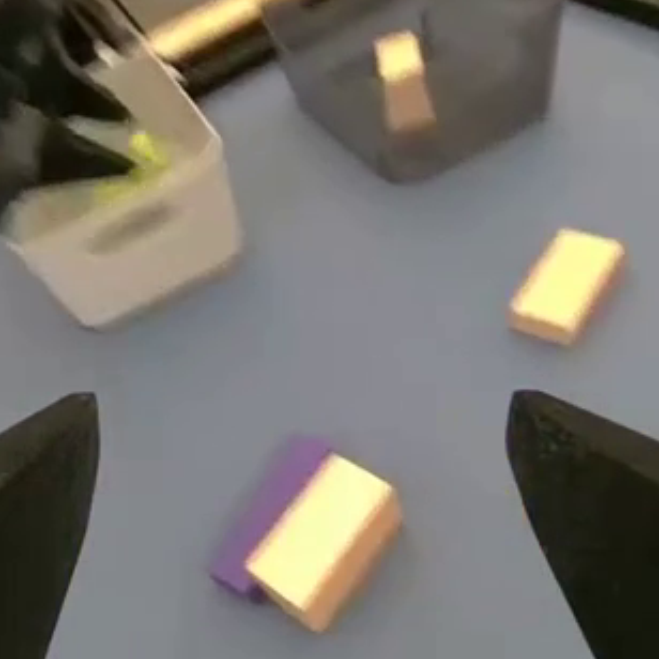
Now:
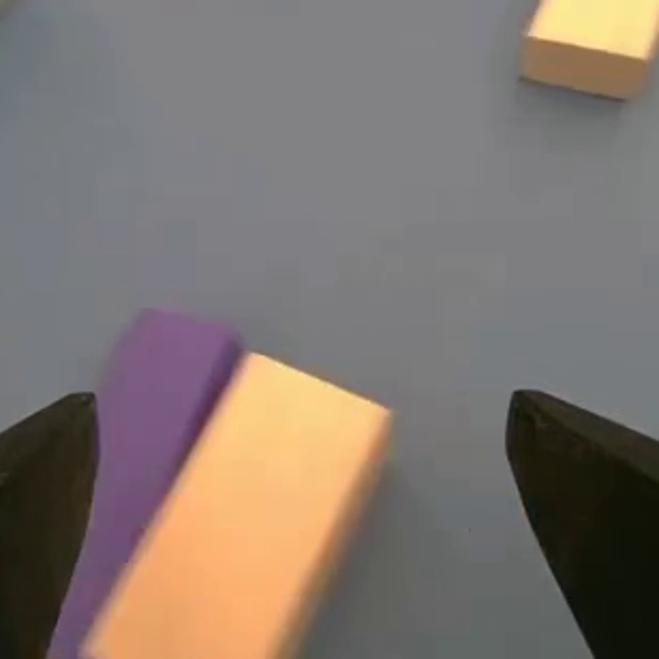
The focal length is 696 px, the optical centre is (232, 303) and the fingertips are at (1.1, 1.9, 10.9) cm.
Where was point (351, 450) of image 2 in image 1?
[372, 501]
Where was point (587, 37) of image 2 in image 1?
[539, 313]
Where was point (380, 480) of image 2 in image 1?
[393, 530]
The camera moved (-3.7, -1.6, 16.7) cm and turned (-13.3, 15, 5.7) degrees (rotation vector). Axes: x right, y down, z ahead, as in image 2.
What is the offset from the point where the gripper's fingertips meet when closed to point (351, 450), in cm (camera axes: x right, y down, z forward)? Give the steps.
In image 1: (372, 501)
Lens distortion: small
Without the rotation = (372, 501) rotated by (13.3, -15, -5.7) degrees = (196, 327)
Parallax in x = 196 − 351 = -155 px
Pixels from centre = 196 − 232 = -36 px
Depth = (focal length × move right − pixels from centre × move ahead) ÷ parallax = (696 × (-3.7) − (-36) × 16.7) ÷ (-155) = (-2575.2 − (-601.2)) ÷ (-155) = -1974 ÷ (-155) = 12.7 cm
Right of the camera = (x − centre x) × depth ÷ focal length = (351 − 232) × 12.7 ÷ 696 = 2.2 cm
Down from the camera = (y − centre y) × depth ÷ focal length = (450 − 303) × 12.7 ÷ 696 = 2.7 cm
From the fingertips = (right, down, depth) − fingertips = (2.2, 2.7, 12.7) − (1.1, 1.9, 10.9) = (1.1, 0.8, 1.8) cm
Between the fingers? maybe
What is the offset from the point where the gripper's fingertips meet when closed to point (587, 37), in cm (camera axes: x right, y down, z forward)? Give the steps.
In image 1: (539, 313)
Lens distortion: small
Without the rotation = (539, 313) rotated by (13.3, -15, -5.7) degrees = (336, 133)
Parallax in x = 336 − 587 = -251 px
Pixels from centre = 336 − 232 = 104 px
Depth = (focal length × move right − pixels from centre × move ahead) ÷ parallax = (696 × (-3.7) − 104 × 16.7) ÷ (-251) = (-2575.2 − 1736.8) ÷ (-251) = -4312 ÷ (-251) = 17.2 cm
Right of the camera = (x − centre x) × depth ÷ focal length = (587 − 232) × 17.2 ÷ 696 = 8.8 cm
Down from the camera = (y − centre y) × depth ÷ focal length = (37 − 303) × 17.2 ÷ 696 = -6.6 cm
From the fingertips = (right, down, depth) − fingertips = (8.8, -6.6, 17.2) − (1.1, 1.9, 10.9) = (7.7, -8.5, 6.3) cm
Between the fingers? no
